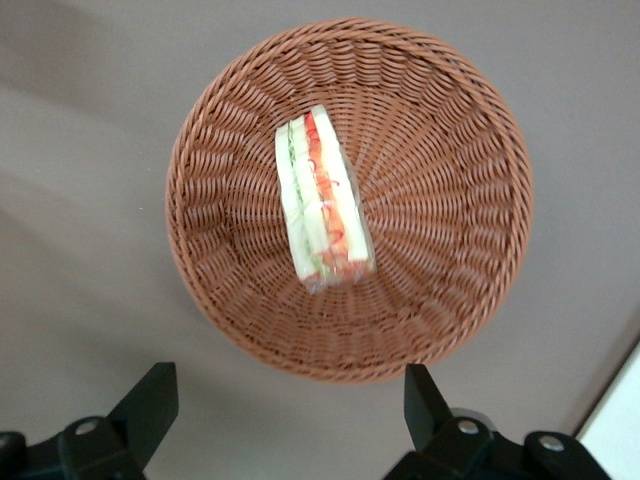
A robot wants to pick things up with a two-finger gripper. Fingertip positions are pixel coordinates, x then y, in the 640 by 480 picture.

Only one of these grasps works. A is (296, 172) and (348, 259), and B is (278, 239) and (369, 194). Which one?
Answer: B

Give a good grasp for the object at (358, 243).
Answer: [[274, 232], [373, 191]]

